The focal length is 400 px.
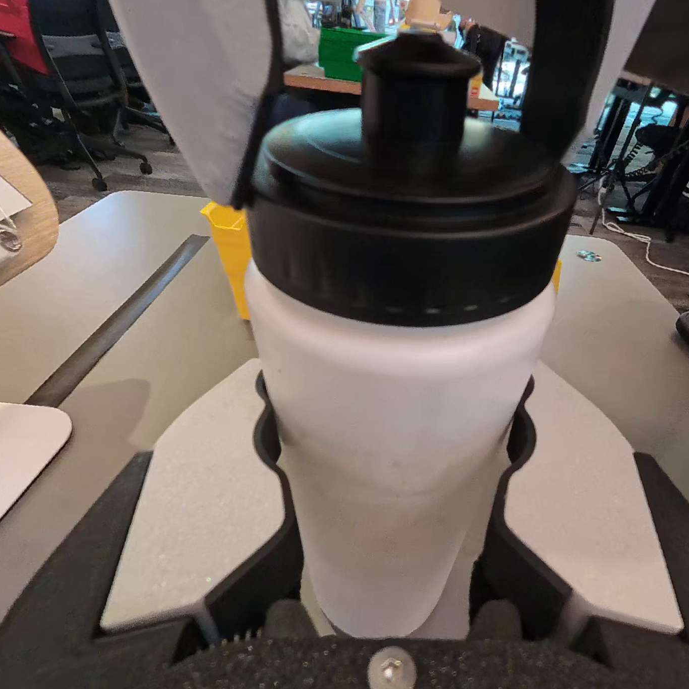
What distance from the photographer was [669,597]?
5.0 cm

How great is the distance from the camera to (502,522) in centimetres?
6.6

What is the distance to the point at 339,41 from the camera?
148.2 centimetres

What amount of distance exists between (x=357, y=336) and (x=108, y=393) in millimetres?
312

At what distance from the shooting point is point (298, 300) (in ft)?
0.25

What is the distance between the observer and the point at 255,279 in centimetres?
8.8

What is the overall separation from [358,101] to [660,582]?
1851 mm

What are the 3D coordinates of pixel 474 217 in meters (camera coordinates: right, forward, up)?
(0.020, 0.063, 0.019)

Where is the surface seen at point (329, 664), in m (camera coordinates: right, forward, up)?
(-0.002, 0.046, -0.039)

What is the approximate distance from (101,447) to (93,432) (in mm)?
17

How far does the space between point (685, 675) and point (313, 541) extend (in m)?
0.10

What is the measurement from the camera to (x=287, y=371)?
0.285 feet

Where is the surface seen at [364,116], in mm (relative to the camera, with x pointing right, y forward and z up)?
(4, 78, 40)

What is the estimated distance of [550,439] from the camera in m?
0.08

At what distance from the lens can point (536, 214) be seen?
2.56 inches

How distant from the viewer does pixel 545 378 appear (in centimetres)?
10.6
